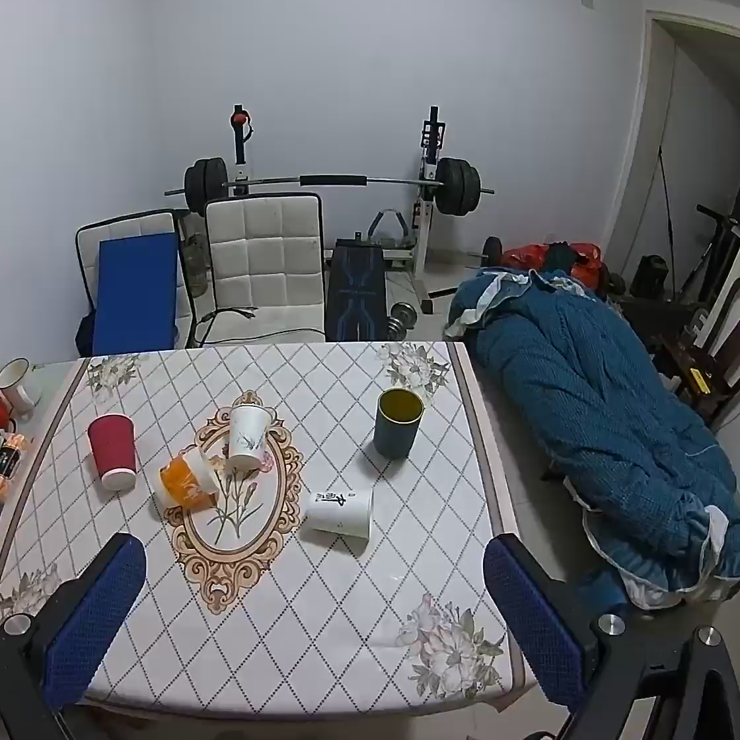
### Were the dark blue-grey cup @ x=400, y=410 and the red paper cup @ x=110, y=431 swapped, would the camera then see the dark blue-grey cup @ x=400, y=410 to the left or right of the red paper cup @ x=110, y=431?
Left

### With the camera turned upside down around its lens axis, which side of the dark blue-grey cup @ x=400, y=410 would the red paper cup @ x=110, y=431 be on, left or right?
Right

